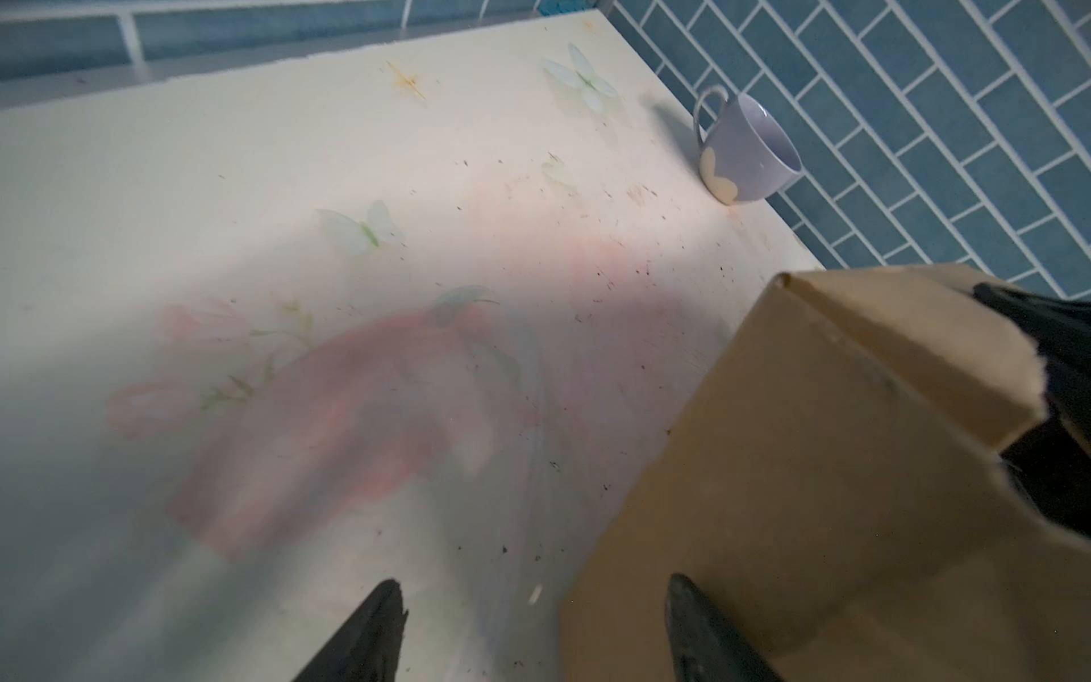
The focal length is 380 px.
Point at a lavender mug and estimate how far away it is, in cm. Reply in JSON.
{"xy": [750, 154], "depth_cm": 44.6}
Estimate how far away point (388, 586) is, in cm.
9.3
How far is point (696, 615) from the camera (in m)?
0.077
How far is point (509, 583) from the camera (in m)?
0.186
